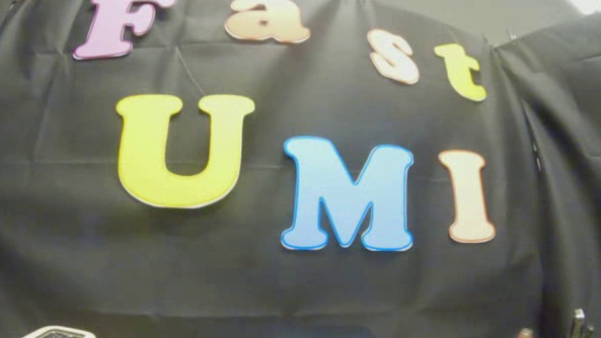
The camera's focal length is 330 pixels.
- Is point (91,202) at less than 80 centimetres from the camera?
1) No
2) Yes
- 2
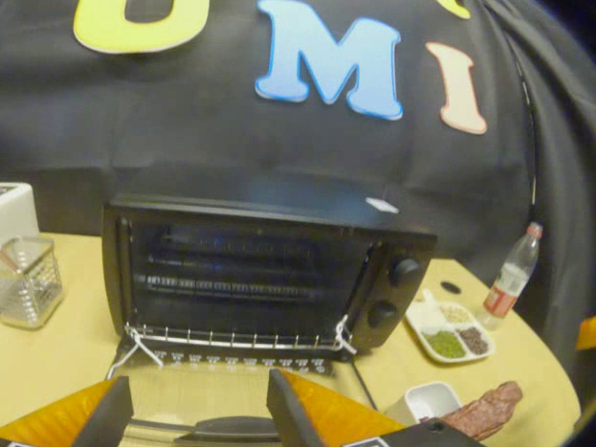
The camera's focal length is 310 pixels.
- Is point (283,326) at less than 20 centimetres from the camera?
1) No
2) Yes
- 1
